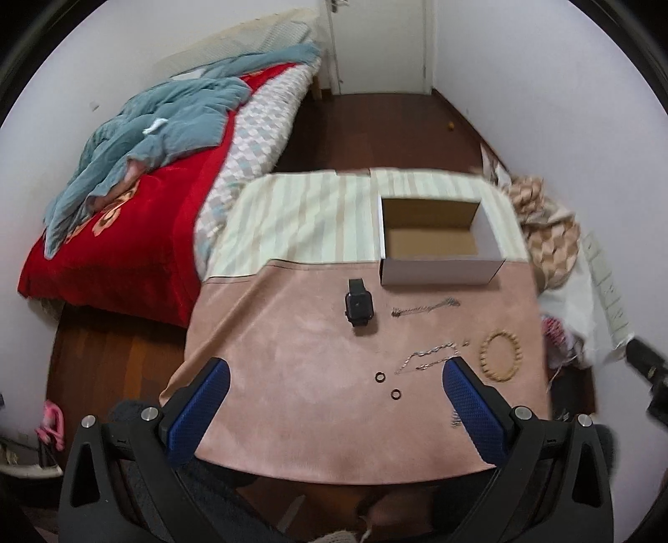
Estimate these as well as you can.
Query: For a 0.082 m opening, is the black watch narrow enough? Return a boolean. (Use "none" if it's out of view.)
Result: True
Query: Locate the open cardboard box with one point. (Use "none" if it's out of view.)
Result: (437, 271)
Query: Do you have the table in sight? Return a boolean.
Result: True
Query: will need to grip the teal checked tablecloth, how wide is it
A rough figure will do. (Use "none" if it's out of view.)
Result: none
